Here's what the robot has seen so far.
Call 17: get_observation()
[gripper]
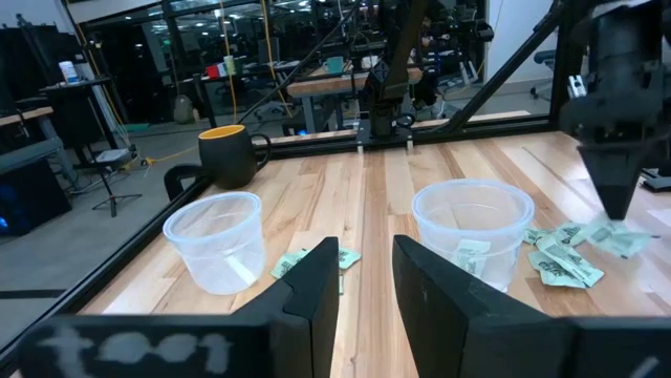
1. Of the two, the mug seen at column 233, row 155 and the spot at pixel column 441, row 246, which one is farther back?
mug seen at column 233, row 155
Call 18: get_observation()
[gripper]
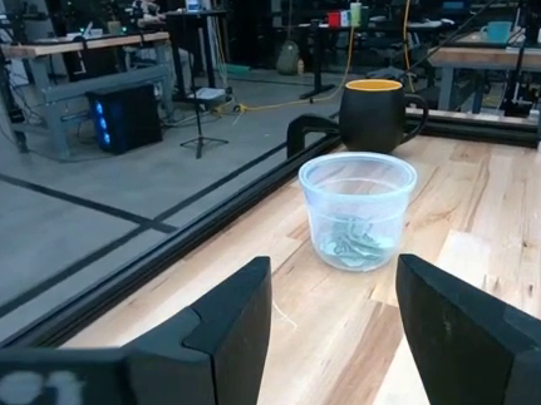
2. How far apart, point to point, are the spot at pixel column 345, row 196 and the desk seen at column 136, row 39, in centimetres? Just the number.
375.0
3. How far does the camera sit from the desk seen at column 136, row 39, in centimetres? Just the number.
357.9
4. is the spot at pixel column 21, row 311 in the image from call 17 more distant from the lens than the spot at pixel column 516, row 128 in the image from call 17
yes
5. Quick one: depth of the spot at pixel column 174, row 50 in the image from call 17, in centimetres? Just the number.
451.0
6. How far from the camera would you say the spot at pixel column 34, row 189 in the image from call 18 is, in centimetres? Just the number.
296.3
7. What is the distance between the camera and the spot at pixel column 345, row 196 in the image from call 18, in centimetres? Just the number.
31.5
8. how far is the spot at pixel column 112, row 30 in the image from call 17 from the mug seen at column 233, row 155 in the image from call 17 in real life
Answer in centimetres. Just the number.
531.7
